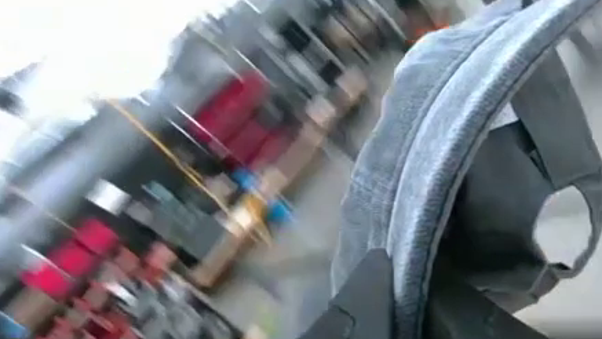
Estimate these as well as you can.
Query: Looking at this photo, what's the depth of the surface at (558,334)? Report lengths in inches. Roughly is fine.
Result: 15in
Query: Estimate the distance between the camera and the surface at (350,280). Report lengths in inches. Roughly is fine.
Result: 3in
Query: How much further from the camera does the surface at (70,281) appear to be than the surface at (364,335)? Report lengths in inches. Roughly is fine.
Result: 84in
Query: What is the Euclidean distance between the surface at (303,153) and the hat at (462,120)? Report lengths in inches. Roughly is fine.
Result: 109in
